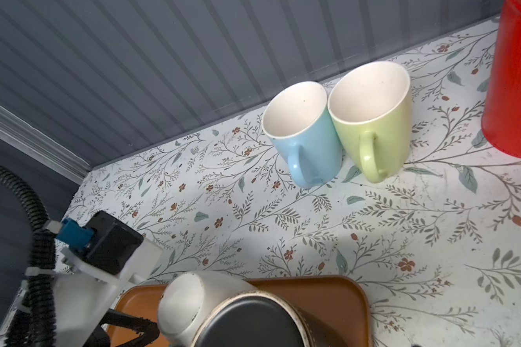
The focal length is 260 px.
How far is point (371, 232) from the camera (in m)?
0.303
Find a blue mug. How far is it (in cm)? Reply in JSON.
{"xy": [316, 159], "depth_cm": 31.1}
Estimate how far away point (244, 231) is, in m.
0.385
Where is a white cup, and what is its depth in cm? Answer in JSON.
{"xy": [194, 294], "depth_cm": 23.0}
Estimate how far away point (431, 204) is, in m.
0.290
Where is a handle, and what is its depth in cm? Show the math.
Pixel: (374, 175)
Edge pixels: (362, 132), (376, 182)
Size in pixels = √((376 − 362)² + (182 − 132)²) = 52 px
Actual size ≈ 4.7 cm
Distance from the camera = focal length × actual size / size in pixels = 260 × 4.7 / 52 = 23.5 cm
